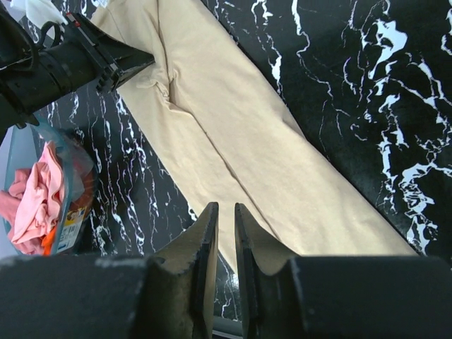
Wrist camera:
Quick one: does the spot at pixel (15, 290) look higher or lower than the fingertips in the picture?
lower
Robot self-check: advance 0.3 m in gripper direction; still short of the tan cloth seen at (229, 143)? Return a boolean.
false
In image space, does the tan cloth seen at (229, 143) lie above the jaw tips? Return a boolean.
true
